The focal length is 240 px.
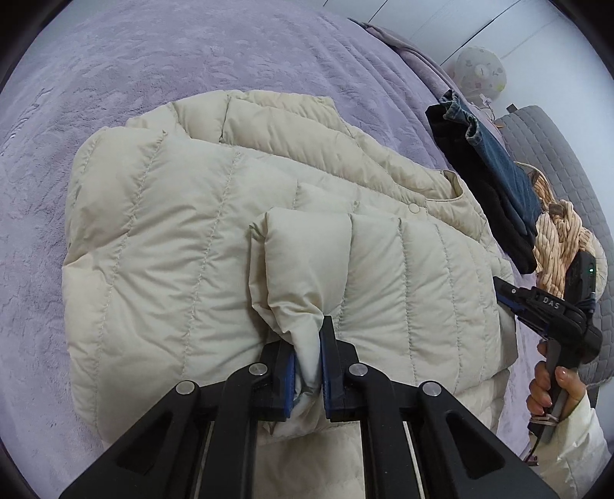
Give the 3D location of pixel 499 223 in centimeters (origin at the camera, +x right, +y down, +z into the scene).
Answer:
(40.0, -8.0, 37.1)

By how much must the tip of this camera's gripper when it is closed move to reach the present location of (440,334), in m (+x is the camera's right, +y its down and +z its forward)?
(0.087, 0.012, 0.001)

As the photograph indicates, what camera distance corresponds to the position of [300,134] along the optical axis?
5.77 inches

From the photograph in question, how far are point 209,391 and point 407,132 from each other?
355mm

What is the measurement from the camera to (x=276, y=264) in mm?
102

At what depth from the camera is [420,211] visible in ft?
0.608

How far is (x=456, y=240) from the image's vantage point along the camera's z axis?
174 mm

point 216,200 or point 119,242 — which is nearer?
point 119,242

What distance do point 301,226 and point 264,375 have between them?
0.068 m

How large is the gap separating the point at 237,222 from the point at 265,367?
6.6 cm

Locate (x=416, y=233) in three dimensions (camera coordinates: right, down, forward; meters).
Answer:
(0.073, -0.019, 0.148)

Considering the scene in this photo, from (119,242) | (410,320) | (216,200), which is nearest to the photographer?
(119,242)

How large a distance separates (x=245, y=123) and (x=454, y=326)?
0.644 feet

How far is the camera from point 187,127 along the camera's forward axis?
0.114 m

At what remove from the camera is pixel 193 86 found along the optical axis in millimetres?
160

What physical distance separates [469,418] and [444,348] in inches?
3.61

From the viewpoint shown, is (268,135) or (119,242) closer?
(119,242)

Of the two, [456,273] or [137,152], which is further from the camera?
[456,273]

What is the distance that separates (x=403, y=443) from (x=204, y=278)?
9.5cm

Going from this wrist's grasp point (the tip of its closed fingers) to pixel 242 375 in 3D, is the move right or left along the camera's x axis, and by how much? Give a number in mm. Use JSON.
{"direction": "left", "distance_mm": 22}

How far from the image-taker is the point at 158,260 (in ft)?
0.283

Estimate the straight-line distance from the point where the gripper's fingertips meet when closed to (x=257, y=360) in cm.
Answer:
4.3

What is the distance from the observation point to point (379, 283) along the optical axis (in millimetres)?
125

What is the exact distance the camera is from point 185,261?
3.62 inches

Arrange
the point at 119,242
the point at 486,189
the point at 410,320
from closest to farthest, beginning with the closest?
the point at 119,242, the point at 410,320, the point at 486,189

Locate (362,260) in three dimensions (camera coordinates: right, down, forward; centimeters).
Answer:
(2.9, -0.1, 12.5)

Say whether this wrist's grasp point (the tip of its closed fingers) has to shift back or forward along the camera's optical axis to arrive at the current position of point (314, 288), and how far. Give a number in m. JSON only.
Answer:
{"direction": "back", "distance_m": 0.027}
